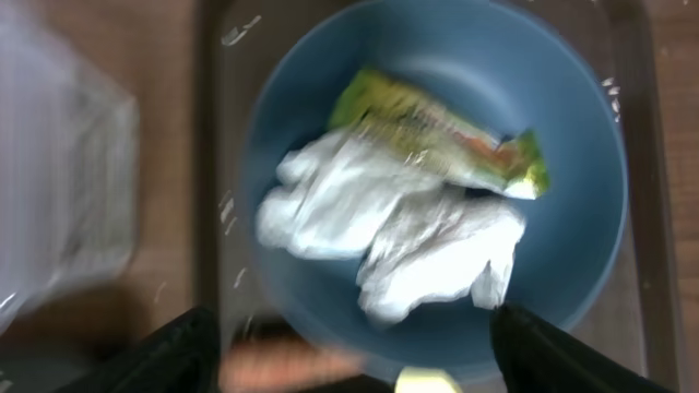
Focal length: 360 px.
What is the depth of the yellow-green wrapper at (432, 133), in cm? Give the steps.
Physical span ≈ 12.5 cm
Opposite edges: (339, 98), (548, 178)
Apparent span = √((548 - 339)² + (178 - 98)²) = 224 px
Depth = focal length · physical span / apparent span = 360 · 12.5 / 224 = 20.1 cm
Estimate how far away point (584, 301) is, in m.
0.180
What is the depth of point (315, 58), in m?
0.185
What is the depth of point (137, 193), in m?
0.217
